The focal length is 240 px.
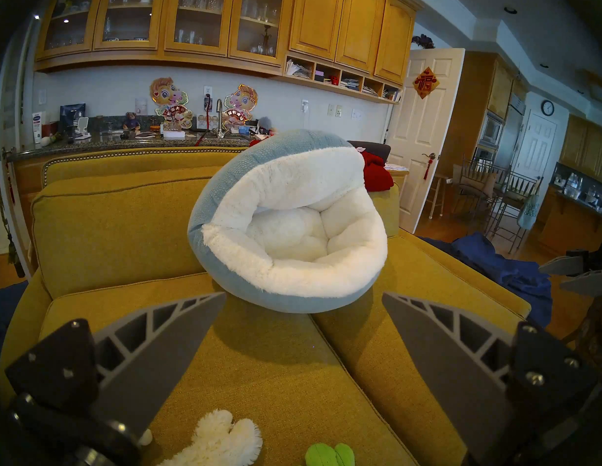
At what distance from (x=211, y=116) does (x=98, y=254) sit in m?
1.64

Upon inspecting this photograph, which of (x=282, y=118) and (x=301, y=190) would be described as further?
(x=282, y=118)

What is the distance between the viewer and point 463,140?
302.4 centimetres

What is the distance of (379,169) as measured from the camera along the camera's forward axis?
0.95 metres

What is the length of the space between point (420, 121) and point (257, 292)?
2780 millimetres

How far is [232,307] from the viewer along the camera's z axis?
0.50 metres

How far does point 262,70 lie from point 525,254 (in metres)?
3.69

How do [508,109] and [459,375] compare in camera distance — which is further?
[508,109]

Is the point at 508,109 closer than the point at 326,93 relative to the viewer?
No

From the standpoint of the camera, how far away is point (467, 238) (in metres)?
2.56

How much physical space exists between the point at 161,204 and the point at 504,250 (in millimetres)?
3583

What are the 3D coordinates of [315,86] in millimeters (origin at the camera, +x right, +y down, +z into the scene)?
(135, -1300, 2014)

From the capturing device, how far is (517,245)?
2875 millimetres

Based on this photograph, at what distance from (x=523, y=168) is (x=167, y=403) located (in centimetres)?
566.3

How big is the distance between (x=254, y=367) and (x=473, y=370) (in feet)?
1.31

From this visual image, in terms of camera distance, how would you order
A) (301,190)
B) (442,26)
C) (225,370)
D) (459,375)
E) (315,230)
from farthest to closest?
(442,26), (315,230), (301,190), (225,370), (459,375)

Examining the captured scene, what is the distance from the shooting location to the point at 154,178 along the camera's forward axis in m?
0.62

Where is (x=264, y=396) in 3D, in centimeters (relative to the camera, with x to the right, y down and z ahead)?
(-5.7, 25.6, 35.0)

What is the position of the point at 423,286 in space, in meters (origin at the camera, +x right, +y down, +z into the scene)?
(0.353, 0.155, 0.660)

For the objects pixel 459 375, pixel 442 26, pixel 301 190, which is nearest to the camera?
pixel 459 375

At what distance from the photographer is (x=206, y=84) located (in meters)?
1.72

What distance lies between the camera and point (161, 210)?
1.923 feet

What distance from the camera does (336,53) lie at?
177.6 cm
